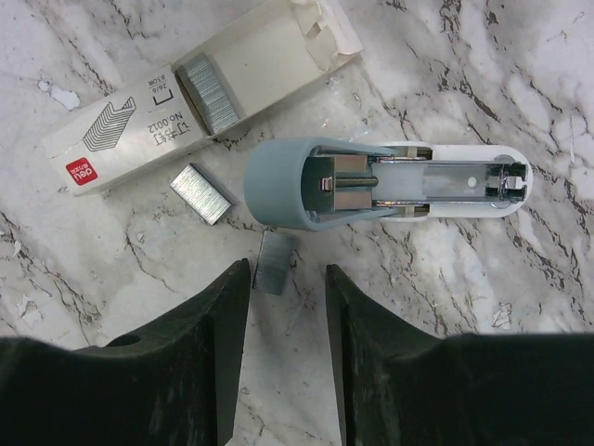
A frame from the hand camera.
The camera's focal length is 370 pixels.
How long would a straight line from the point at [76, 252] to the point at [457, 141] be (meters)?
Roughly 0.167 m.
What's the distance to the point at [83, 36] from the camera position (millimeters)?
About 145 mm from the camera.
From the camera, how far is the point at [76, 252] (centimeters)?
15.8 cm or so.
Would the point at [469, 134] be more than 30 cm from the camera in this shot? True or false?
False.
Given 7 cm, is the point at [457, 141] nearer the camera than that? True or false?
False.
